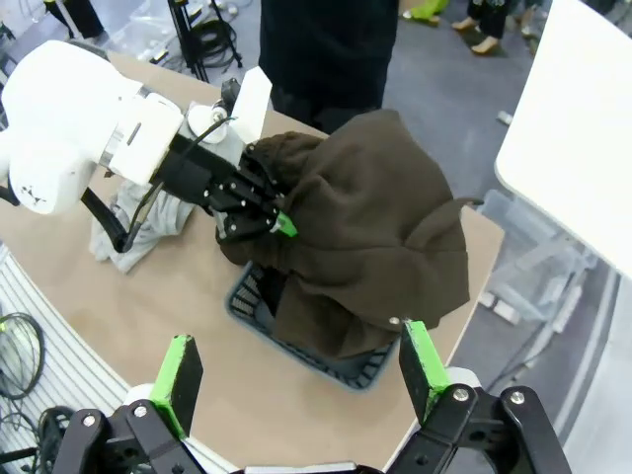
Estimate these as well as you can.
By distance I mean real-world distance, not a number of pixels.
distance the spot at pixel (446, 391) and the spot at pixel (186, 412)
~8.5 cm
Check which of the spot at pixel (186, 412) and the spot at pixel (171, 152) is farther from the camera.
The spot at pixel (171, 152)
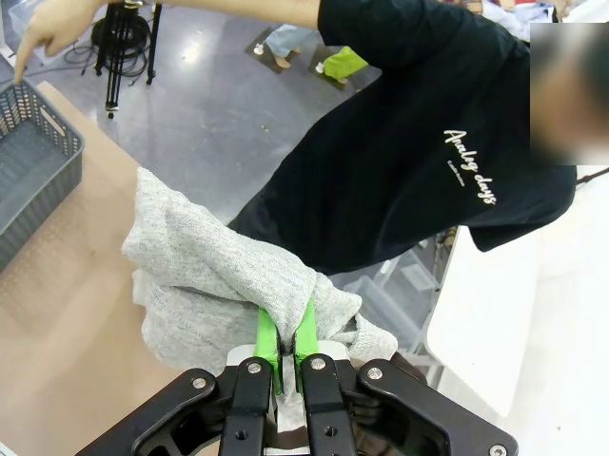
distance the spot at pixel (105, 26) and the spot at pixel (579, 322)
~272.6 cm
Check which of the spot at pixel (579, 322) and the spot at pixel (105, 26) is farther from the camera.
The spot at pixel (579, 322)
